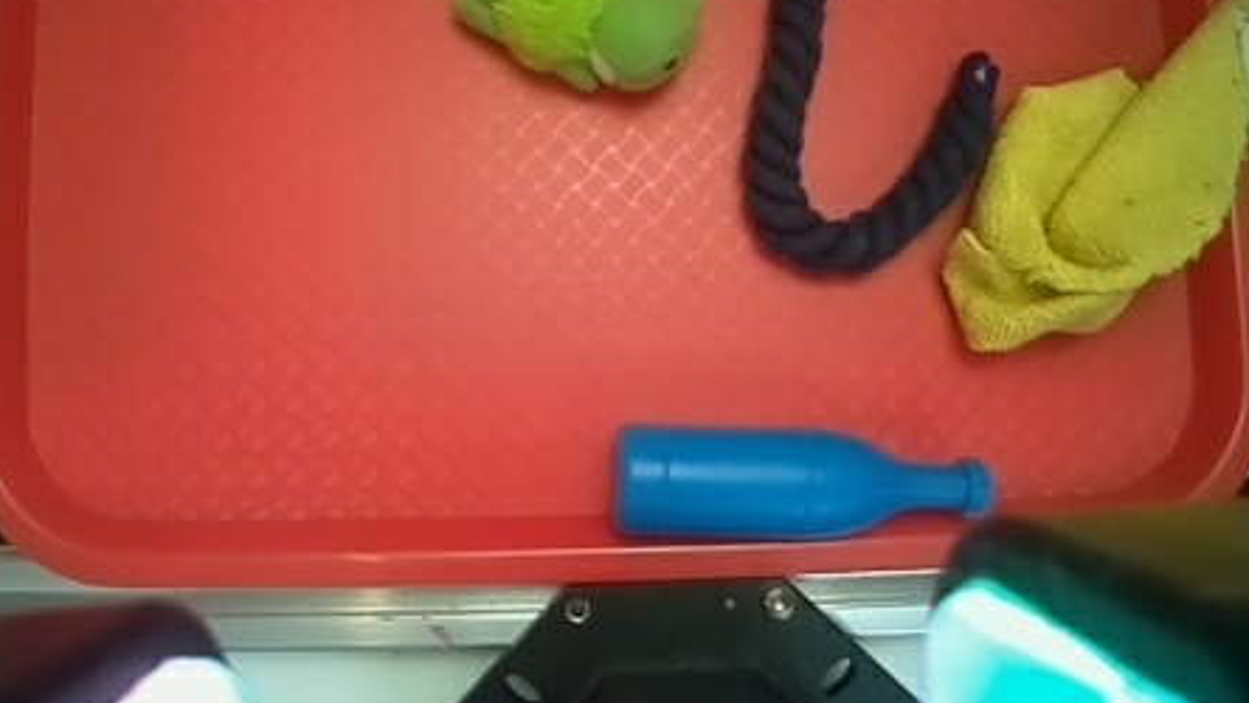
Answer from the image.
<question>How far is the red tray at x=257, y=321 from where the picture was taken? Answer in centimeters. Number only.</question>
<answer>29.1</answer>
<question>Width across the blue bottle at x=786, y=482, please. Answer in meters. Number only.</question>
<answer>0.031</answer>
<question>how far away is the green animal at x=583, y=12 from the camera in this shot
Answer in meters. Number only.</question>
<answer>0.261</answer>
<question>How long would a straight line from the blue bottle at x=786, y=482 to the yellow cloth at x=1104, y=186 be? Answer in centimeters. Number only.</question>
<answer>13.5</answer>
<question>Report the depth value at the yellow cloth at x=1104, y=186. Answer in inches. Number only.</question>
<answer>11.0</answer>
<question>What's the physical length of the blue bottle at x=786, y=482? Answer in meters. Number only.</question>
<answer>0.113</answer>
